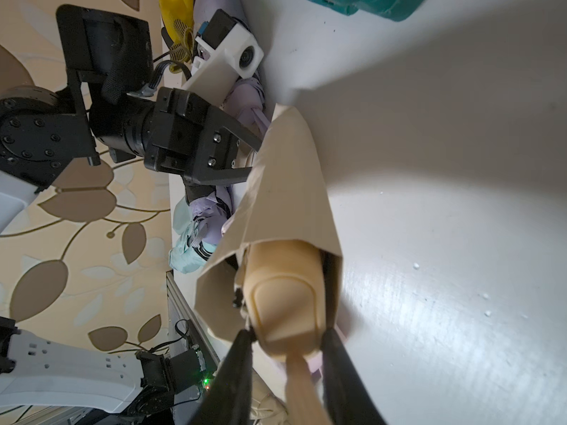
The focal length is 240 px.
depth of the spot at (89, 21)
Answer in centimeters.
Roughly 19.4 centimeters from the viewpoint.
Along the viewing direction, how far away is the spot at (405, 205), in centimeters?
Somewhere near 15.0 centimeters.
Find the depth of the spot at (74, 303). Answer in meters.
Somewhere near 0.645 meters.
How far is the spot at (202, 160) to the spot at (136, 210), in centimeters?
56.2 centimeters
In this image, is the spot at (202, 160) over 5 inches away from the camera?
Yes.
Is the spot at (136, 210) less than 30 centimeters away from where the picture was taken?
No.
